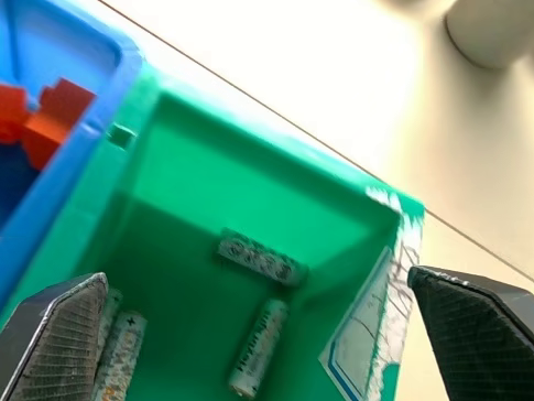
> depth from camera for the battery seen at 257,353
0.204 m
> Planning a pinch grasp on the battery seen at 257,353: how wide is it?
0.013 m
